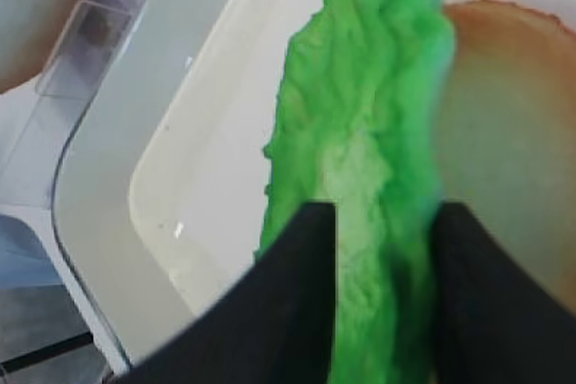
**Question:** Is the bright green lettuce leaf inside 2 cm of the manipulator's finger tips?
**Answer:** No.

